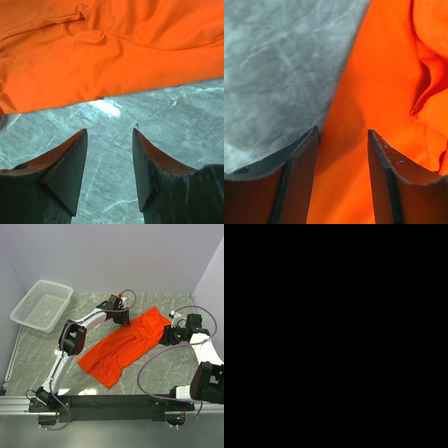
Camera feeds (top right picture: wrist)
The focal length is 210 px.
[request] Along the viewing direction, how far away is the spot at x=387, y=29? Write numbers in words.
[reply] one hundred fifty-five millimetres
[request] quick check: the spot at x=431, y=15 or the spot at x=293, y=144 closer to cam?
[reply] the spot at x=293, y=144
[request] I'm wondering how far the spot at x=431, y=15 is from the cloth near x=394, y=102. Write numbers in words.
[reply] seventy-three millimetres
[request] What's the range from the camera to the spot at x=373, y=26? Write numbers in words.
[reply] one hundred fifty-two millimetres
[request] More than 100 millimetres between the camera and the cloth near x=394, y=102? Yes or no?
[reply] yes
[request] What's the distance from my viewpoint to the spot at x=379, y=93? Write numbers in words.
[reply] one hundred sixty-four millimetres
